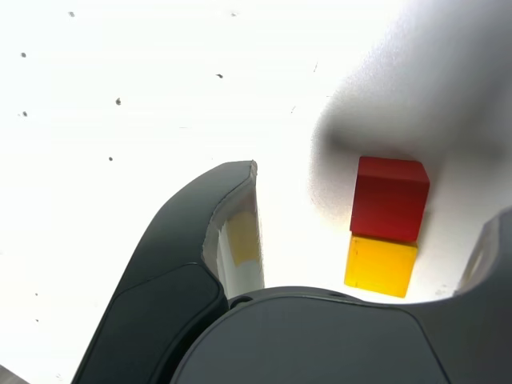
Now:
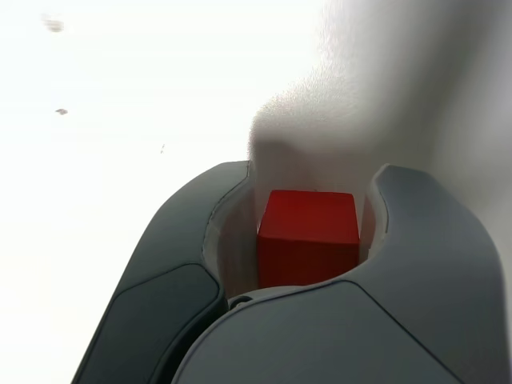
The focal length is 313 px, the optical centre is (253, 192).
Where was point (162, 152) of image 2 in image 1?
[292, 112]
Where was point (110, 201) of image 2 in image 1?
[239, 149]
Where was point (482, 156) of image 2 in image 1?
out of view
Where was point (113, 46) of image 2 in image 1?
[275, 28]
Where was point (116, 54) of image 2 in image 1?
[275, 34]
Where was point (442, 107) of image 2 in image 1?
out of view
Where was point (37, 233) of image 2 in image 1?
[170, 172]
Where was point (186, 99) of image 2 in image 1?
[322, 72]
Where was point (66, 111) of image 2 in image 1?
[223, 75]
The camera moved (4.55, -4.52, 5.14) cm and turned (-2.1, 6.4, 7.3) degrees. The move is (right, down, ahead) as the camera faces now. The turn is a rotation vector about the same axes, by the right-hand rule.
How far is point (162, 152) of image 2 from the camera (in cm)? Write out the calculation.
Match in image 1: (292, 112)
Lens distortion: small
With the camera's turn undone = (292, 112) rotated by (2.1, -6.4, -7.3) degrees = (246, 98)
Parallax in x = 246 - 162 = 84 px
Pixels from centre = 246 - 253 = -7 px
Depth = (focal length * move right - pixels from centre * move ahead) / parallax = (313 * 4.55 - (-7) * 5.14) / 84 = (1424.15 - (-35.98)) / 84 = 1460.13 / 84 = 17.4 cm
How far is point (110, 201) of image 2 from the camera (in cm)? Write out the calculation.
Match in image 1: (239, 149)
Lens distortion: small
With the camera's turn undone = (239, 149) rotated by (2.1, -6.4, -7.3) degrees = (197, 141)
Parallax in x = 197 - 110 = 87 px
Pixels from centre = 197 - 253 = -56 px
Depth = (focal length * move right - pixels from centre * move ahead) / parallax = (313 * 4.55 - (-56) * 5.14) / 87 = (1424.15 - (-287.84)) / 87 = 1711.99 / 87 = 19.7 cm
